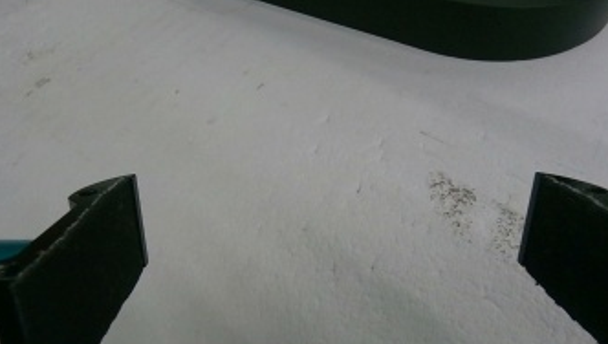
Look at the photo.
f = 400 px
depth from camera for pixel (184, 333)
It's roughly 13.0 cm from the lens.
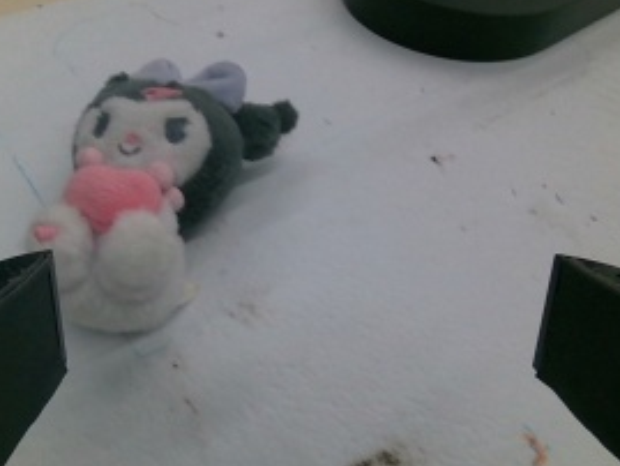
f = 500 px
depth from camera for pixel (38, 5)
It's roughly 31.3 cm from the lens.
